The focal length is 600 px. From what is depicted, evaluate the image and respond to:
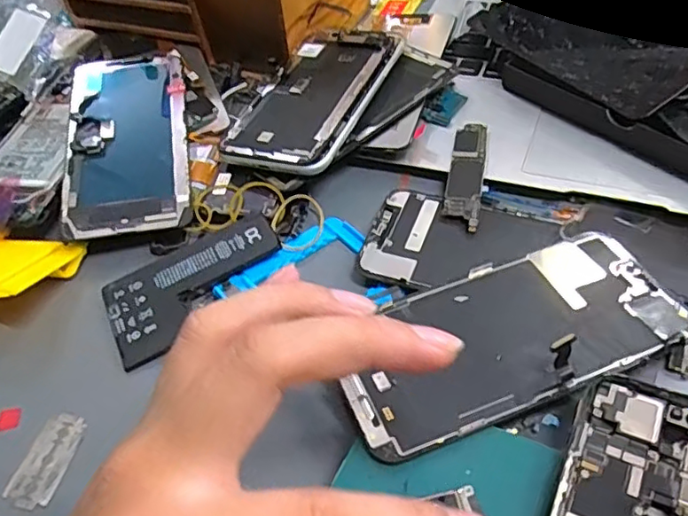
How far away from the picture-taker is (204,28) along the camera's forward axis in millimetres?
446

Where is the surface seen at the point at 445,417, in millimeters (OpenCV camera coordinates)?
(40, 63, 238)

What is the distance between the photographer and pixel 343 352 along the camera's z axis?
0.171 meters

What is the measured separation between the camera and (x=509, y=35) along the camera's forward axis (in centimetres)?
40.0

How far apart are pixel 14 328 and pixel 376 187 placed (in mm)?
217

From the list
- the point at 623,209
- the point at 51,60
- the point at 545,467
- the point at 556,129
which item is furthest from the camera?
the point at 51,60

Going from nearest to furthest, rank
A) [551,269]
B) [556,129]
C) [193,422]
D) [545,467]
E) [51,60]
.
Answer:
[193,422], [545,467], [551,269], [556,129], [51,60]

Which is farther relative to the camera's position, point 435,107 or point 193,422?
point 435,107

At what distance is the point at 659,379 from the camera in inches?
10.21

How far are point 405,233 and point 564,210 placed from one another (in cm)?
8.9

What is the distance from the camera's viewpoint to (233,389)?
0.168 metres

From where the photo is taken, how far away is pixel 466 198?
33.2 cm

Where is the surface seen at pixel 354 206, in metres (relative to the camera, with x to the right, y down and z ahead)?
(0.006, -0.031, 0.358)

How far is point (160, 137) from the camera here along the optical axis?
37.8 cm

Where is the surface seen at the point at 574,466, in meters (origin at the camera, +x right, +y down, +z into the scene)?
(0.082, 0.074, 0.213)

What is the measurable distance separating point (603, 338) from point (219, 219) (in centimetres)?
21.1

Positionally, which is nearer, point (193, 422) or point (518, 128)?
point (193, 422)

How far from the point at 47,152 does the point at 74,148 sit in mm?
23

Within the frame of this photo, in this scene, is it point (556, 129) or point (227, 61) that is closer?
point (556, 129)

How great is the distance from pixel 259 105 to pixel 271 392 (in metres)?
0.257

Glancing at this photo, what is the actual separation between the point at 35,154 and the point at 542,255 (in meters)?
0.311

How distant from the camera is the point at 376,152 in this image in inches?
14.28

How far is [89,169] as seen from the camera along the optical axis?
1.184ft
